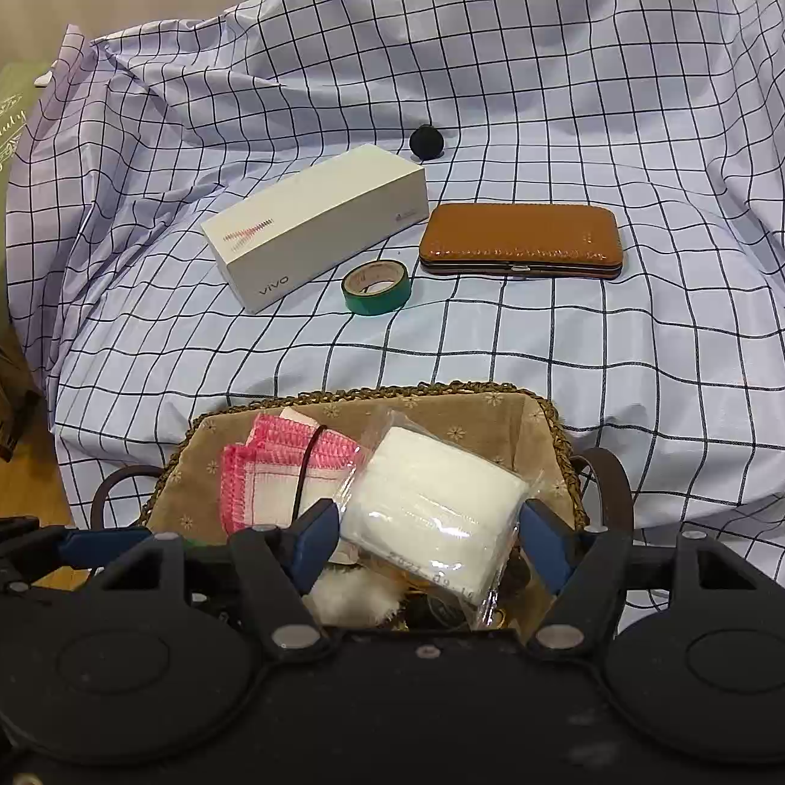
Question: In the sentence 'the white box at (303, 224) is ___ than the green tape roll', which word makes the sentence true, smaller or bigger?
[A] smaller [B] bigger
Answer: B

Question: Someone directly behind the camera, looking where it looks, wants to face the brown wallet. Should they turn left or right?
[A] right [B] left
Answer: A

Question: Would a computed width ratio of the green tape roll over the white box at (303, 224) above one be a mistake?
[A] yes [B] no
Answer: A

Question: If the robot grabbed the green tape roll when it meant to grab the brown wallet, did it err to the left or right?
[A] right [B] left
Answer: B

